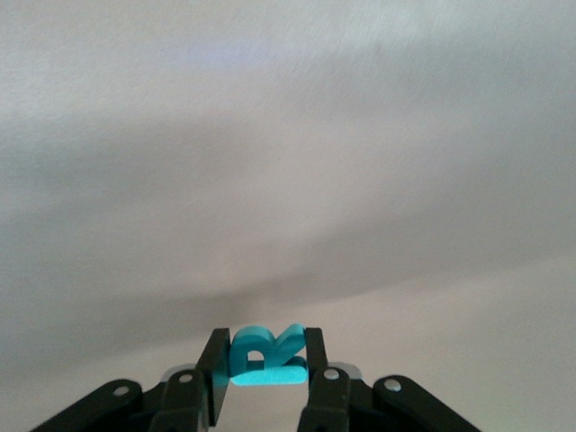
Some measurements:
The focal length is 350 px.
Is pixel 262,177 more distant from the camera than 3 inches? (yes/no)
Yes.

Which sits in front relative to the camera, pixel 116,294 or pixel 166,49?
Pixel 166,49 is nearer the lens.

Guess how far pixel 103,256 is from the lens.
Roughly 7 inches from the viewpoint.

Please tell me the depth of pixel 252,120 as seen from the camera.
I'd estimate 7 inches.

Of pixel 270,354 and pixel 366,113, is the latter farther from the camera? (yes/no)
Yes.

